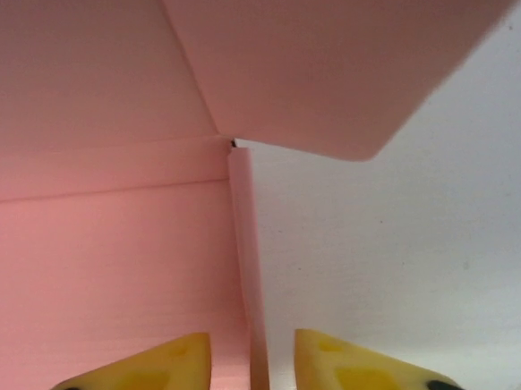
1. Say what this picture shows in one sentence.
It shows a close-up of a pink card box with its flap open on a pale surface, with two yellow gripper fingertips at the bottom edge.
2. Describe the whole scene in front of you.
A plain pink box made of thin card fills the left and top of the view, with a flap sticking out over a whitish surface on the right. My two yellow fingertips come in from the bottom, on either side of the box's upright edge.
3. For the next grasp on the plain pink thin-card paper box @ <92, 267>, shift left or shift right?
Looks like left.
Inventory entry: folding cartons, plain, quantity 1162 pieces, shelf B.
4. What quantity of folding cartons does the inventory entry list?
The entry lists 1162 pieces.
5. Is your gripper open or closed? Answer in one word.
Open
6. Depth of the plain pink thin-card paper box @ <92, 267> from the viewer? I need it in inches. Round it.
Maybe 5 inches.
